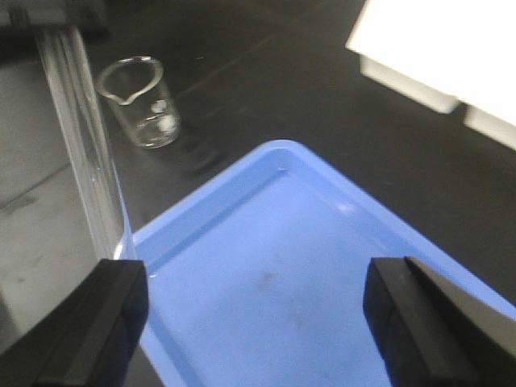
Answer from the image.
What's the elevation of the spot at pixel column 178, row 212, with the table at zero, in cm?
Its height is 3.1 cm.
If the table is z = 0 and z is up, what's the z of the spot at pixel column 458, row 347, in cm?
It's 29.5 cm up.
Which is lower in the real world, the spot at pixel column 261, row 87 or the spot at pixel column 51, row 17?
It's the spot at pixel column 261, row 87.
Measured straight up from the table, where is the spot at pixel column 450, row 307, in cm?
Its height is 29.5 cm.
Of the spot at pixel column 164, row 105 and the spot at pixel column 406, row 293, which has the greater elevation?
The spot at pixel column 406, row 293 is higher.
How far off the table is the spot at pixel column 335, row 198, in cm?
It's 1.5 cm up.
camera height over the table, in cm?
It's 38.3 cm up.
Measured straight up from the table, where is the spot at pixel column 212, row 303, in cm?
It's 0.0 cm up.
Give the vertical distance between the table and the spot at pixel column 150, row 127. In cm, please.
It's 3.9 cm up.
